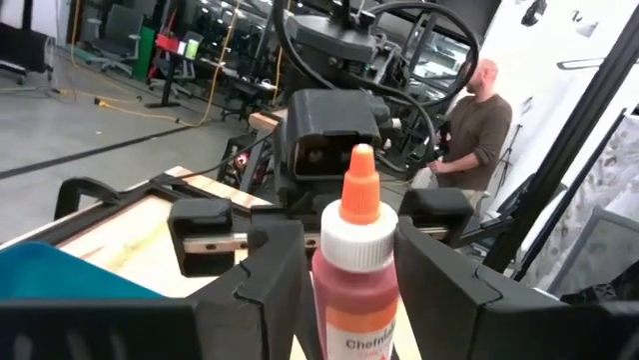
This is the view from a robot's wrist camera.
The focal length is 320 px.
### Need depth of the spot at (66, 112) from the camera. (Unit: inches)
114.2 in

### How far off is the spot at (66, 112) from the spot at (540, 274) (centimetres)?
430.2 cm

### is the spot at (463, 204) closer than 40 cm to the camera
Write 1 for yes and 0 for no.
1

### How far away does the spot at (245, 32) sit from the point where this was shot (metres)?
4.013 m

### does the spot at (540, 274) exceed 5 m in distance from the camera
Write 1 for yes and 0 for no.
0

